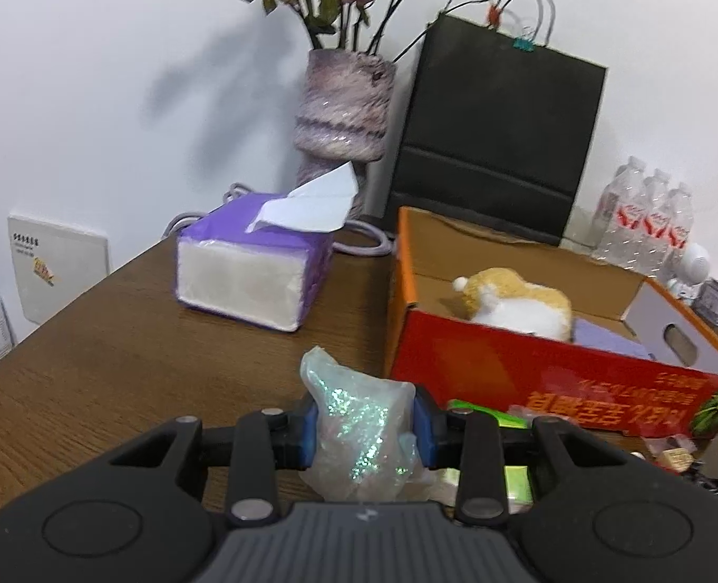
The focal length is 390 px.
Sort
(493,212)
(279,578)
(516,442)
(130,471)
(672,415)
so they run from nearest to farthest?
(279,578) < (130,471) < (516,442) < (672,415) < (493,212)

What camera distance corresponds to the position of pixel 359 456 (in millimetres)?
119

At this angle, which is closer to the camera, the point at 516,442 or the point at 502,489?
the point at 502,489

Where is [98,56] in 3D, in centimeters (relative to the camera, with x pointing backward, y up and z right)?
(-57.5, 49.0, -54.4)

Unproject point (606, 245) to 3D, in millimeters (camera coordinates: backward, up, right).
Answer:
(-573, 80, 420)

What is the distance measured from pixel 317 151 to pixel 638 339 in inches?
18.90

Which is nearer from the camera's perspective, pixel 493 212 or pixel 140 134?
pixel 493 212

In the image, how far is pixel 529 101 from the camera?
1.483 feet

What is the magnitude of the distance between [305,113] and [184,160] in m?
0.302

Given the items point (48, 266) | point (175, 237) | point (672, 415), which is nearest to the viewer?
point (672, 415)

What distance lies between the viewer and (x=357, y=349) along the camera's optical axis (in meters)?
0.289

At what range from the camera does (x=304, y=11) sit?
417 mm

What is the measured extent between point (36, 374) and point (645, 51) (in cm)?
89.6

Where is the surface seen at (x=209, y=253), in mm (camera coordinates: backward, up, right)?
(-265, 27, -106)

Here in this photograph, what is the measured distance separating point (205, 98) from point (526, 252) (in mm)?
584

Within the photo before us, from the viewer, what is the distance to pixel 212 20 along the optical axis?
0.542 meters

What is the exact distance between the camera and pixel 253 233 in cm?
27.0

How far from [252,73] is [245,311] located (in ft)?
1.624

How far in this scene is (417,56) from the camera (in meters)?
0.528

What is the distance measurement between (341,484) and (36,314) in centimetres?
122.4

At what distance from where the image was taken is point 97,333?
0.240 meters

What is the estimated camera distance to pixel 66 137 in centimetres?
65.4

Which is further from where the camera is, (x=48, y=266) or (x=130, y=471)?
(x=48, y=266)
